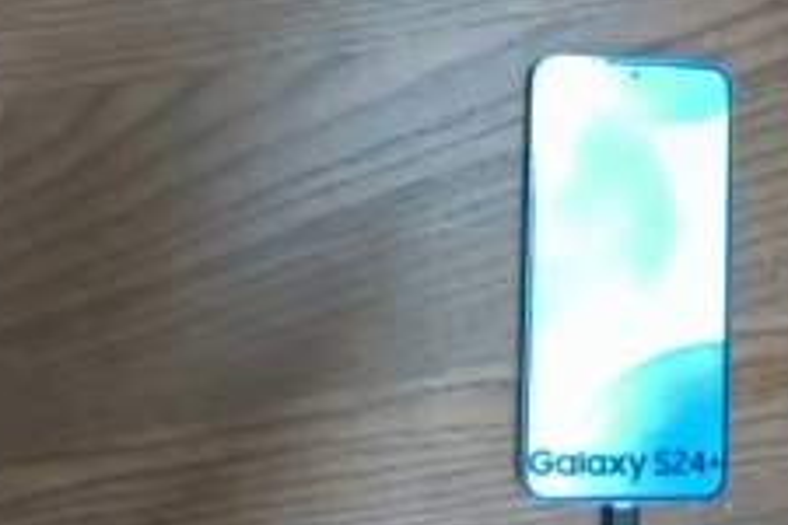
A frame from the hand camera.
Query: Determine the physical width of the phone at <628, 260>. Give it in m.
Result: 0.075
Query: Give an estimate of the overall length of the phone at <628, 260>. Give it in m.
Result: 0.158
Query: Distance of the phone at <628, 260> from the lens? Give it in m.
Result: 0.412
